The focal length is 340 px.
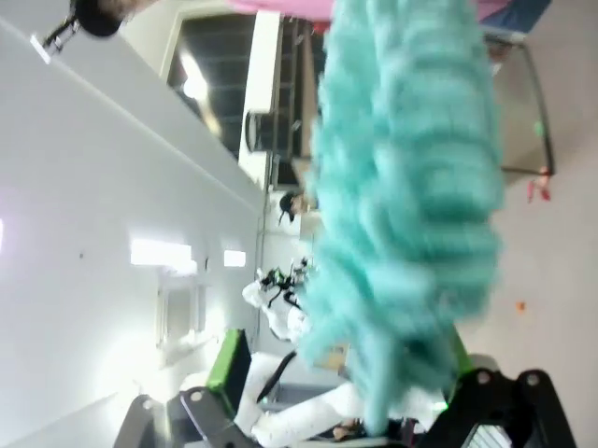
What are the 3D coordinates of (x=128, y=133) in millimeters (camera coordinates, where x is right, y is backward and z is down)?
(-1182, -2182, -723)

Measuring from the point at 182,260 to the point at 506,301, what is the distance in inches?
126.47

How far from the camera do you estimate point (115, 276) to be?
2.281m

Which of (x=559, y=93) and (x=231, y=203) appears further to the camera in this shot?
(x=231, y=203)

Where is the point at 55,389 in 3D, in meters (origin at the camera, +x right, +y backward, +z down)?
(-1.511, -1.631, 0.987)

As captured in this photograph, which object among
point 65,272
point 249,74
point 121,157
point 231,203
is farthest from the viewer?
point 249,74

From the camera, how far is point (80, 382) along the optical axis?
1881 mm

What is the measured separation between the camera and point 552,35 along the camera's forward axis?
0.283 meters

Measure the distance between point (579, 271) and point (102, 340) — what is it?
2.641m

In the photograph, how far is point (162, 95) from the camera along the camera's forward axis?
8.113ft

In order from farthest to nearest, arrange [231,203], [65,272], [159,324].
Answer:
[231,203] → [159,324] → [65,272]

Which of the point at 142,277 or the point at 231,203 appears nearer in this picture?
the point at 142,277

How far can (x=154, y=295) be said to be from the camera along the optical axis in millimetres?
2844

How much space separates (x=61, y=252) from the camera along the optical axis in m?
1.711

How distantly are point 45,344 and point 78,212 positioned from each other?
0.850 meters

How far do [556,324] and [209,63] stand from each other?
6.559m

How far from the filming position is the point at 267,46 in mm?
5416

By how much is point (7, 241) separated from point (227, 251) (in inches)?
131.57

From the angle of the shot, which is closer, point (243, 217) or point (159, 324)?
point (159, 324)

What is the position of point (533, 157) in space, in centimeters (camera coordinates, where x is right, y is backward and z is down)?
(33.2, -38.2, -10.7)

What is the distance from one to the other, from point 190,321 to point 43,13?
327.6 centimetres

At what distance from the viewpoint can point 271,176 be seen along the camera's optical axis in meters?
5.951

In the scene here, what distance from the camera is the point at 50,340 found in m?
1.633
